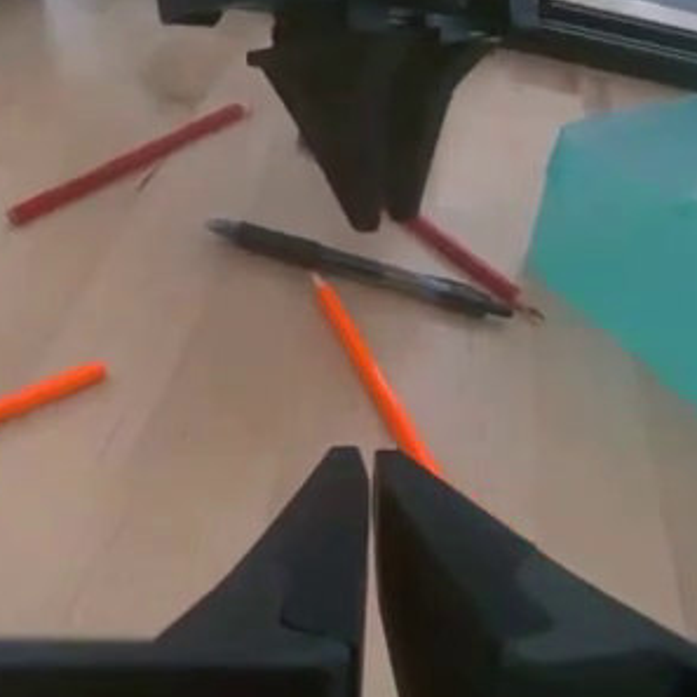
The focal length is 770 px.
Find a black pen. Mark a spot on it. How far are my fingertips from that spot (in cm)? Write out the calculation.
Where the fingertips would meet: pixel (358, 503), depth ~ 10.9 cm
Black pen: pixel (287, 247), depth ~ 35.2 cm
Forward = object depth - fingertip depth = 35.2 - 10.9 = 24.3 cm
Right of the fingertips ~ -0.9 cm
Down from the fingertips ~ -7.7 cm
Distance = sqrt(forward**2 + right**2 + down**2) = sqrt(24.3**2 + (-0.9)**2 + (-7.7)**2) = 25.5 cm
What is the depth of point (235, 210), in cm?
37.7
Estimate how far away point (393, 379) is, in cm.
30.7
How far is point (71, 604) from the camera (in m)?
0.219
